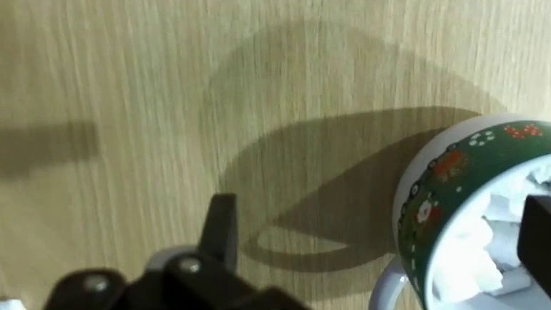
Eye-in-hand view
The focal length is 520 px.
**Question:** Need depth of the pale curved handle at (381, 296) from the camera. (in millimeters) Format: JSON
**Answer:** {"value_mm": 300}

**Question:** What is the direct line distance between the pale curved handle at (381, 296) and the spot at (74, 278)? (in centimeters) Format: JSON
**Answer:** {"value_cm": 22.4}

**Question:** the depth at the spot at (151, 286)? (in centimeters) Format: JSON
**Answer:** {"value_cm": 11.5}

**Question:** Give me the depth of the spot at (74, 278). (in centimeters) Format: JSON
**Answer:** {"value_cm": 10.8}

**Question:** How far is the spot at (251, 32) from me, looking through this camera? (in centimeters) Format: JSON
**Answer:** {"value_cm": 26.7}

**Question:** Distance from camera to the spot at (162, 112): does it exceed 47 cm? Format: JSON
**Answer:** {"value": false}

